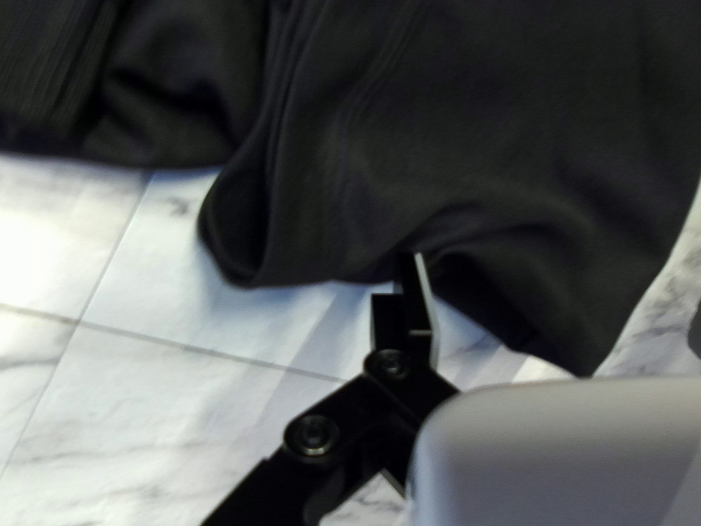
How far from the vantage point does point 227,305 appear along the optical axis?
0.519 feet

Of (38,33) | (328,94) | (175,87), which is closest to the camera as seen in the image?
(38,33)

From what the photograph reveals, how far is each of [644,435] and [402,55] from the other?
0.358ft

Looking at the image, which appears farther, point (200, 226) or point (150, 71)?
point (200, 226)

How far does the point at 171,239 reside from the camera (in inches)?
5.53

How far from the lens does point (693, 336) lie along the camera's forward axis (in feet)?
0.490

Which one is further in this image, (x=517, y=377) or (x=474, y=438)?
(x=517, y=377)

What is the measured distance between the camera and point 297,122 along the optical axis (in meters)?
0.132

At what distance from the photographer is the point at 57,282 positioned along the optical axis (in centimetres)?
12.9

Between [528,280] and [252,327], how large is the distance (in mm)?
100

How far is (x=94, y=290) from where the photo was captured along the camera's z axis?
135 mm

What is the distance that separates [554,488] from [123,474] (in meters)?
0.147

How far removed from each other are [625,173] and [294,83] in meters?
0.132

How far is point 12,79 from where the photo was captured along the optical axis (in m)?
0.094

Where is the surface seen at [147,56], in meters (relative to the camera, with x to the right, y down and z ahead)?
(-0.042, -0.043, 0.106)

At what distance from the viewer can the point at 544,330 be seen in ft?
0.661

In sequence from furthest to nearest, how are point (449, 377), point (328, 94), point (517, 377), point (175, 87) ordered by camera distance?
point (517, 377) → point (449, 377) → point (328, 94) → point (175, 87)

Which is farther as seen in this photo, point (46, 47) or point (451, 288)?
point (451, 288)

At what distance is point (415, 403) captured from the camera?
0.093m

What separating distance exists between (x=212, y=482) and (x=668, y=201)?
0.204 m

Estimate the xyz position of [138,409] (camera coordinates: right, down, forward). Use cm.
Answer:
(-6.5, 4.5, 15.7)

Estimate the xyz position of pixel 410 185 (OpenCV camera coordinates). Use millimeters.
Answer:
(18, -23, 156)
